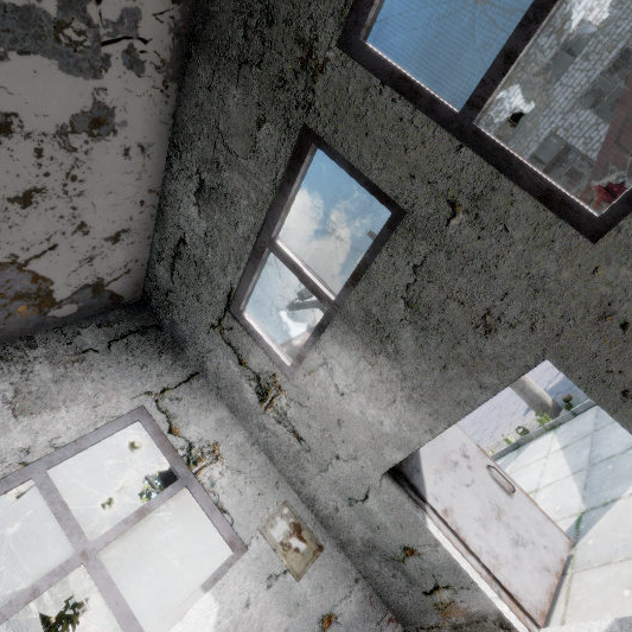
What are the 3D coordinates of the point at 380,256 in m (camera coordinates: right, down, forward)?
(0.60, -0.55, 3.48)

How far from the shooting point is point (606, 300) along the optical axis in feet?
8.19

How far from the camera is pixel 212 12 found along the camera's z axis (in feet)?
12.4

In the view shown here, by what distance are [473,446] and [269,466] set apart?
2.98 meters

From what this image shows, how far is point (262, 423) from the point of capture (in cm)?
566

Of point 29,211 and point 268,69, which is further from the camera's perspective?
point 29,211

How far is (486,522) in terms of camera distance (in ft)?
14.5

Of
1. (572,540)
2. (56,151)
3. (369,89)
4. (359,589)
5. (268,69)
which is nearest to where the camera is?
(369,89)

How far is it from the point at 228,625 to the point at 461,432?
364 cm

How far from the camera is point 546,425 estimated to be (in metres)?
8.01

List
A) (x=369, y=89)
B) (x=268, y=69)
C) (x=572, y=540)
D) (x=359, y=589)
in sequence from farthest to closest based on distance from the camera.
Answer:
(x=359, y=589), (x=572, y=540), (x=268, y=69), (x=369, y=89)

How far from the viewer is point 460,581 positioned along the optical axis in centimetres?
418

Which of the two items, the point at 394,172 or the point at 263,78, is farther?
the point at 263,78

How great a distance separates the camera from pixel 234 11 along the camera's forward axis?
3.61m

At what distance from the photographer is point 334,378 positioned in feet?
14.4

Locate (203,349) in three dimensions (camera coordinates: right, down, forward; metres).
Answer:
(-1.76, 0.52, 6.03)

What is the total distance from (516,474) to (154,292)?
774cm

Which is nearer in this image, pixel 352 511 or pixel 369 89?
pixel 369 89

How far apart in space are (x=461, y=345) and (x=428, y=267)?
2.42 feet

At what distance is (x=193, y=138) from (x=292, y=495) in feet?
16.6

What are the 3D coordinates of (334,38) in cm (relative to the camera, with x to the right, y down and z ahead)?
(16, -226, 308)

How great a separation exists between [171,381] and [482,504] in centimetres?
472

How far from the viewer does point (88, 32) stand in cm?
347
